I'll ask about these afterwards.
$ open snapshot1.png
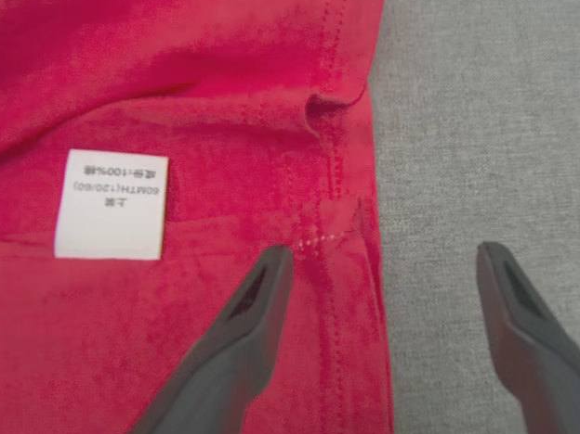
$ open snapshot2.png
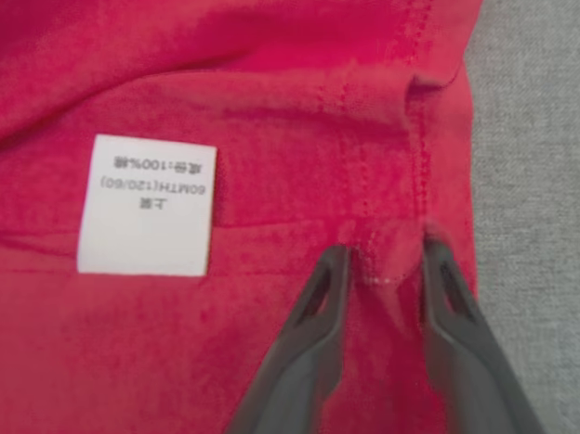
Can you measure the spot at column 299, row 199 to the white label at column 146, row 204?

roughly 1.3 inches

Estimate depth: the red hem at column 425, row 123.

roughly 4.1 inches

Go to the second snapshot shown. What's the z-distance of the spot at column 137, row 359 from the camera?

roughly 4.1 inches

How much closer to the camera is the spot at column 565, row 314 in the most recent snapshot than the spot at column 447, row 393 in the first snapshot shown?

1.0 inches

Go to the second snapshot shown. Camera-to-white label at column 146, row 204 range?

roughly 4.3 inches

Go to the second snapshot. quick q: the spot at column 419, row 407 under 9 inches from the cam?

yep

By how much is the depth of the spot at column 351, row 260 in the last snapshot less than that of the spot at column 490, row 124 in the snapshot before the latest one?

1.6 inches

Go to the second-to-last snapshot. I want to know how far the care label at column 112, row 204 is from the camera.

roughly 5.4 inches

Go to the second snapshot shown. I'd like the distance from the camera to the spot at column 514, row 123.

roughly 4.3 inches

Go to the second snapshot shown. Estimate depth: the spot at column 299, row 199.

roughly 4.3 inches

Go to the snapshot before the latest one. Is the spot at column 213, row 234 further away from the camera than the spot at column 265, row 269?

yep

